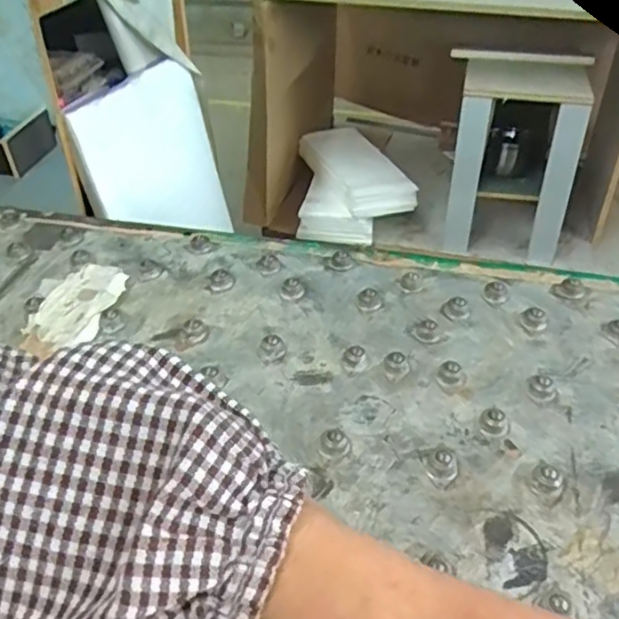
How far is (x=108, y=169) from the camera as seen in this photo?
4.168 ft

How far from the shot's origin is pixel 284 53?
69.80 inches

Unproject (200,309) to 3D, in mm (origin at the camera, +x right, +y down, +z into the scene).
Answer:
(-136, 1, 811)

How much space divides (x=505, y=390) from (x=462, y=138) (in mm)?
1175

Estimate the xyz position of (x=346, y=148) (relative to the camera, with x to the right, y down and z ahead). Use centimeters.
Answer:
(11.4, -49.6, 200.2)

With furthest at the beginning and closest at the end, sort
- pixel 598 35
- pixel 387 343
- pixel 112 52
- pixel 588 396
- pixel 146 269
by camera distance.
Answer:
pixel 598 35 > pixel 112 52 > pixel 146 269 > pixel 387 343 > pixel 588 396

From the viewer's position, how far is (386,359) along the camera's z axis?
722 mm

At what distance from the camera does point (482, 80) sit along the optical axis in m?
1.647

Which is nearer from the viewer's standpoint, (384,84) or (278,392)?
(278,392)

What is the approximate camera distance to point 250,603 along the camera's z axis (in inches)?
6.22

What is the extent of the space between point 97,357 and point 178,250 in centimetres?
73.5

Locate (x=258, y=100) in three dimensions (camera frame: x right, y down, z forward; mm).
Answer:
(-143, -587, 1817)

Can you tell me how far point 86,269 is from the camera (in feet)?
2.802

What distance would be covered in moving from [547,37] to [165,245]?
1587 millimetres

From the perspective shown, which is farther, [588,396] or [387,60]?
[387,60]

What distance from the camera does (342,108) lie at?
2.570 m

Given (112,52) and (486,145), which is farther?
(486,145)

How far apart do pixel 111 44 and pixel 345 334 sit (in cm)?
79.5

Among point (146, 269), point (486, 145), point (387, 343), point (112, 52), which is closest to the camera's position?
point (387, 343)

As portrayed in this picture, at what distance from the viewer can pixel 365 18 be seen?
2112mm

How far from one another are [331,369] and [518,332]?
0.751ft

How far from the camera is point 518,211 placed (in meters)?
1.900

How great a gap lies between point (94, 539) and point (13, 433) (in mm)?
34
